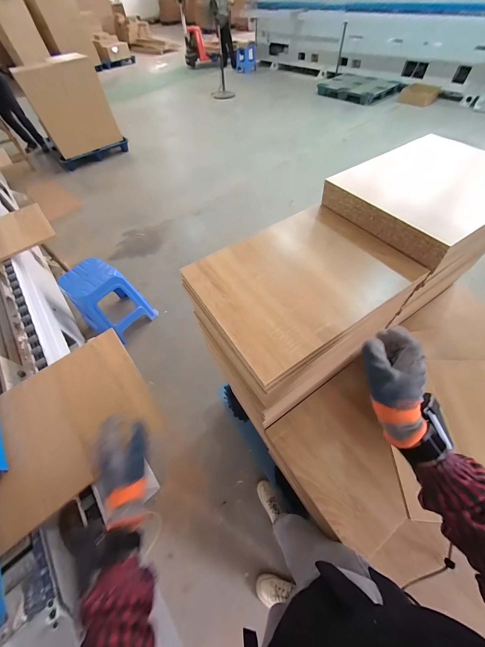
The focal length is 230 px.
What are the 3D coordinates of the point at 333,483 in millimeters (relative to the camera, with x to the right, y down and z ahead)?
(219, 386, 560)

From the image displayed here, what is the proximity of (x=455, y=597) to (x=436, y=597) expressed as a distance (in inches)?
1.47

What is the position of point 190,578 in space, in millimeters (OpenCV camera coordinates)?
(-215, 1054, 961)

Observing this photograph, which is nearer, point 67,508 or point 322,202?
point 67,508

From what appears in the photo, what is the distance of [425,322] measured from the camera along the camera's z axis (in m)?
0.745

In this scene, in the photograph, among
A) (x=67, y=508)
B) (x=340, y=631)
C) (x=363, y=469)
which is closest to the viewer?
(x=340, y=631)

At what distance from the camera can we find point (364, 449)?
0.612 meters

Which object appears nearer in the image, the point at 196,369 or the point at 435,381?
the point at 435,381

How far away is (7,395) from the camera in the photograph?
562 millimetres

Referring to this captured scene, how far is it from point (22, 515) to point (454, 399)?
2.986 feet

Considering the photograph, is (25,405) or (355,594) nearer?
(355,594)

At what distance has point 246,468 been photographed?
1.173 metres

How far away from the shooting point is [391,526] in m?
0.519

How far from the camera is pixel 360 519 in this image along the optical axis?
52.7 cm

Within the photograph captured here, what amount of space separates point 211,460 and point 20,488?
0.898m

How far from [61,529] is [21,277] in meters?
0.822

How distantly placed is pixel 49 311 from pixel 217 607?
1.505 m

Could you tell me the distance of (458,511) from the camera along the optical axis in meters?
0.278

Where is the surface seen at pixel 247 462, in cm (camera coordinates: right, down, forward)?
(2.8, 71.1, 119.2)

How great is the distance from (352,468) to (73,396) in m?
0.708

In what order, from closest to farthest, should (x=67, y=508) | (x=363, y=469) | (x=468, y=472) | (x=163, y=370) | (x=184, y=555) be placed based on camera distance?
1. (x=468, y=472)
2. (x=67, y=508)
3. (x=363, y=469)
4. (x=184, y=555)
5. (x=163, y=370)

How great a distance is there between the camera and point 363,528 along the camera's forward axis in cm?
52.1

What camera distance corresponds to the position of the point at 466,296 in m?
0.749
